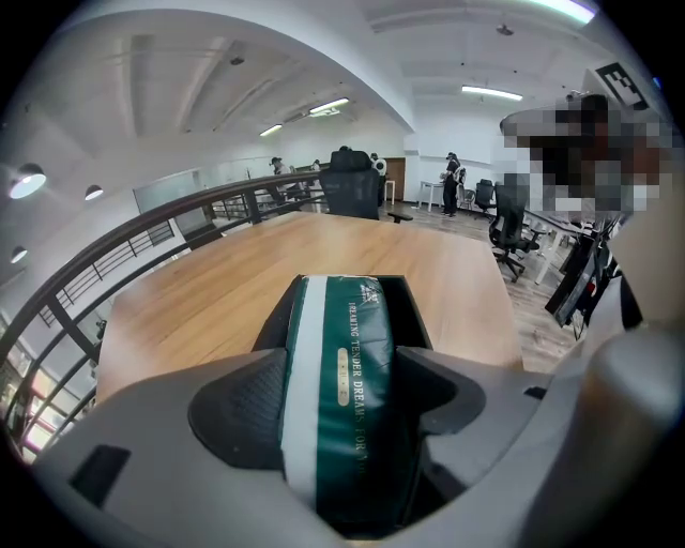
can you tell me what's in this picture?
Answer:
a fisheye view of a gripper around a shiny packaged item at a wooden table, with office chairs, desks and a few people in the room behind.
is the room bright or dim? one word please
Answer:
bright
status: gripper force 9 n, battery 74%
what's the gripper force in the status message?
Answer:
the gripper force is 9 n.
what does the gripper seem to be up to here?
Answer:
handling a packaged item
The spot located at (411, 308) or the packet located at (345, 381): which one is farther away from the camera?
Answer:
The spot located at (411, 308)
